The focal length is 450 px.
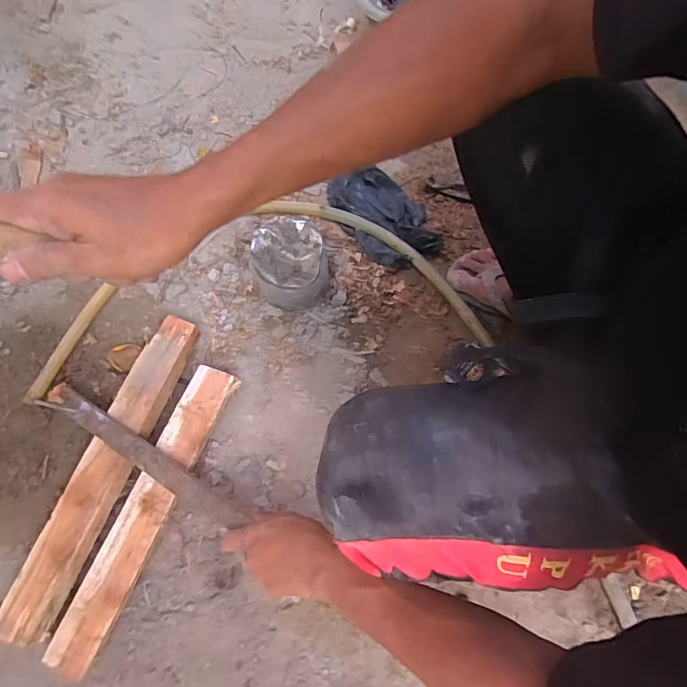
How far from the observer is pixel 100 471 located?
1.994ft

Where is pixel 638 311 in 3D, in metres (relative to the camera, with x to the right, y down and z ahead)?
(0.245, -0.027, 0.371)

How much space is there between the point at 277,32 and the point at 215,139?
29.1 cm

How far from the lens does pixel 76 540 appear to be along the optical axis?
1.897ft

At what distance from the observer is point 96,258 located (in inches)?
10.67

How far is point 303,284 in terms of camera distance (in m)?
0.644

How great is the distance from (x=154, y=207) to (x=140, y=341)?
19.15 inches

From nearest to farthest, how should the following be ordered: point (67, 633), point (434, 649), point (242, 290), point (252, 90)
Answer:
point (434, 649)
point (67, 633)
point (242, 290)
point (252, 90)

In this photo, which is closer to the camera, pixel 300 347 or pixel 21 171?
pixel 300 347

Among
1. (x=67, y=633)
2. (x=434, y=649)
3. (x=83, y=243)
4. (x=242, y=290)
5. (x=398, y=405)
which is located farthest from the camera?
(x=242, y=290)

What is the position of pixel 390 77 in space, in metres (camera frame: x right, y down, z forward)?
(0.028, -0.159, 0.268)

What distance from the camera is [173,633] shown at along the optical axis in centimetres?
58.5

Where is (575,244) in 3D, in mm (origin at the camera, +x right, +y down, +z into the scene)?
(199, -85, 384)

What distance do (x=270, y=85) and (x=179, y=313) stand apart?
0.492 m

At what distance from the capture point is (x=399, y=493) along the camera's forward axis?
0.287m

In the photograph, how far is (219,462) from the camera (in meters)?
0.653

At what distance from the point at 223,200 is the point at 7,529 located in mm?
625

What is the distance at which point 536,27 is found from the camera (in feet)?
0.848

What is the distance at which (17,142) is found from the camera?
32.38 inches

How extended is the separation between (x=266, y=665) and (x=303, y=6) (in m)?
1.168

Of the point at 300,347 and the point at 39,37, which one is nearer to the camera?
the point at 300,347

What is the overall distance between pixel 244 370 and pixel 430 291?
32.5 centimetres

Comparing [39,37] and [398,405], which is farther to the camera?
[39,37]
